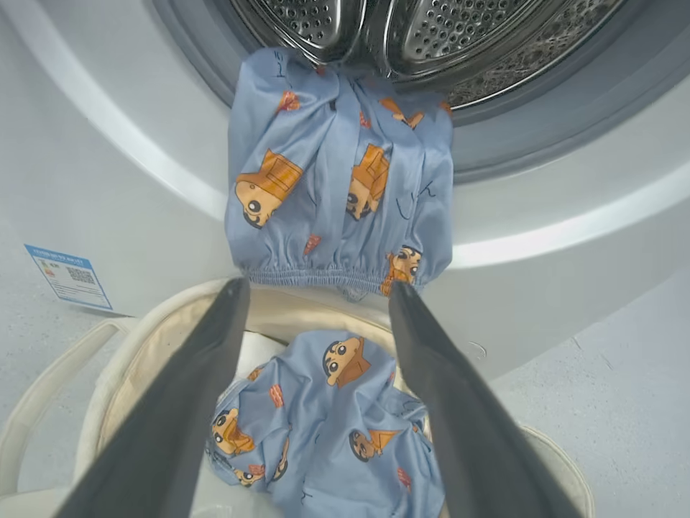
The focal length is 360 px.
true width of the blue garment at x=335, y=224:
15.5 cm.
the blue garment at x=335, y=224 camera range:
25.6 cm.
